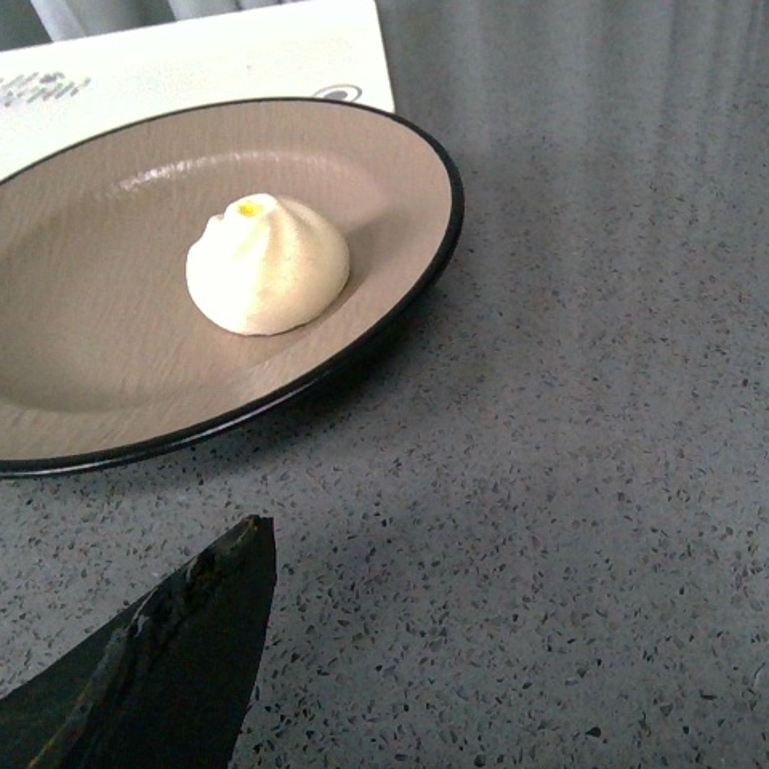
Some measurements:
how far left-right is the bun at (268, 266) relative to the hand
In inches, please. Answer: Left: 2.9 in
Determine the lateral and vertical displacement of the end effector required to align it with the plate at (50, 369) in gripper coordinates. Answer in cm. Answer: Left: 16.0 cm, down: 3.9 cm
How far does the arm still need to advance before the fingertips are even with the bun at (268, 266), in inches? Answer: Approx. 5.1 in
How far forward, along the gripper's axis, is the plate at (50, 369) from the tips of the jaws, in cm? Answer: Approx. 12.9 cm
